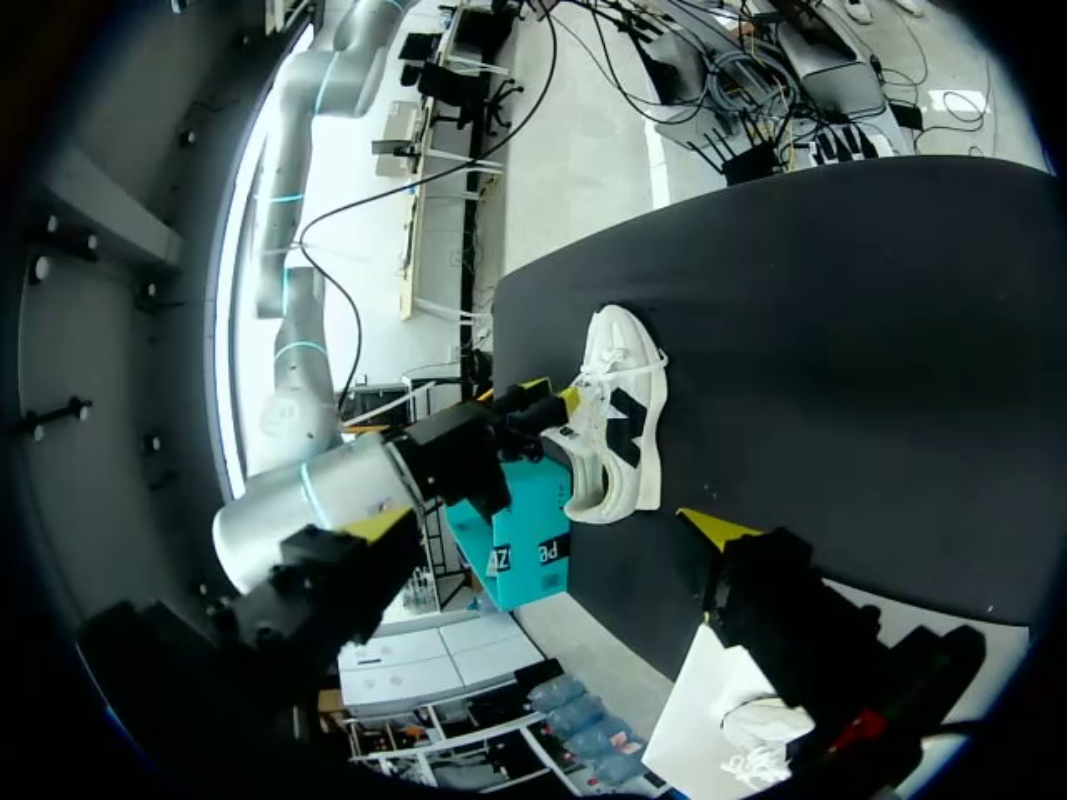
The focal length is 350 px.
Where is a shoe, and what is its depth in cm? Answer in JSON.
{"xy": [617, 395], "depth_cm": 42.0}
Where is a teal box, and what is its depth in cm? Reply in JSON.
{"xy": [517, 554], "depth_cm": 59.6}
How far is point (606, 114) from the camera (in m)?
1.487
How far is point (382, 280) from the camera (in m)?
2.921
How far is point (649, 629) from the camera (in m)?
0.451
